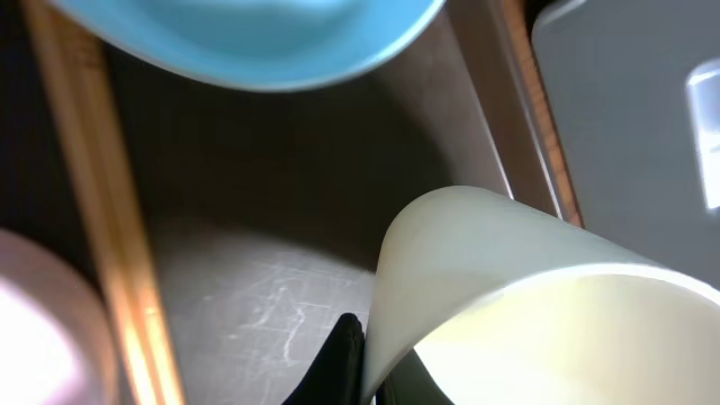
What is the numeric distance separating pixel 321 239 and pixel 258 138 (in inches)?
1.79

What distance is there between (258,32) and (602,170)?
6.35 inches

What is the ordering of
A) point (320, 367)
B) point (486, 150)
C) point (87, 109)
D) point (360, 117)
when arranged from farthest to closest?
point (486, 150) > point (360, 117) > point (87, 109) > point (320, 367)

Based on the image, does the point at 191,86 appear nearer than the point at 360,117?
Yes

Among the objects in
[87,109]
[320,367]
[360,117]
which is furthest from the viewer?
[360,117]

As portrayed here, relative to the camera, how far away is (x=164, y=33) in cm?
10.8

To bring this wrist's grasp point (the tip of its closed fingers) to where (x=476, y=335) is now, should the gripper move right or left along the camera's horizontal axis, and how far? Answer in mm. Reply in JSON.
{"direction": "right", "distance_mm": 38}

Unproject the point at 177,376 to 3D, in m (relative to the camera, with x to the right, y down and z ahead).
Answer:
(-0.069, 0.065, 0.135)

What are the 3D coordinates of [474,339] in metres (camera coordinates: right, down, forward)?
(0.036, 0.044, 0.119)

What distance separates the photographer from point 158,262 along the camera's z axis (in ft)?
0.420

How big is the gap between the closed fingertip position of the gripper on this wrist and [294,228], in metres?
0.059

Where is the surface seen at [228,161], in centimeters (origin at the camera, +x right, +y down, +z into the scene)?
(-4.8, -1.5, 13.1)

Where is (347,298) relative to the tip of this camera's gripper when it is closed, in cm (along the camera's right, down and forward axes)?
(-0.6, 0.7, 5.9)

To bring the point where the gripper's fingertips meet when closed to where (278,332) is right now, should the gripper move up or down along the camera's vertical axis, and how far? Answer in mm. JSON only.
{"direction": "down", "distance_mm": 18}

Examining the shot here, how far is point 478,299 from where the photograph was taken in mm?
62

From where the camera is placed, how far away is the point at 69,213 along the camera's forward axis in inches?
4.55

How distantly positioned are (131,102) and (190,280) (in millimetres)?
64

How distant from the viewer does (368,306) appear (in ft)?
0.520

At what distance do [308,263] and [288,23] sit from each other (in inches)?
3.54

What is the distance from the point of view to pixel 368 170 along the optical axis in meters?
0.149

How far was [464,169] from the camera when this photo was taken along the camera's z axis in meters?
0.164

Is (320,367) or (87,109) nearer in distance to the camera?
(320,367)

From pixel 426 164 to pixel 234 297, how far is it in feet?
0.311

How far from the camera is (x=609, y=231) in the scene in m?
0.184

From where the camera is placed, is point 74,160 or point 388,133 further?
point 388,133

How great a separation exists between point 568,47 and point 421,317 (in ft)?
0.484

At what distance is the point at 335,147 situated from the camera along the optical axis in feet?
0.471
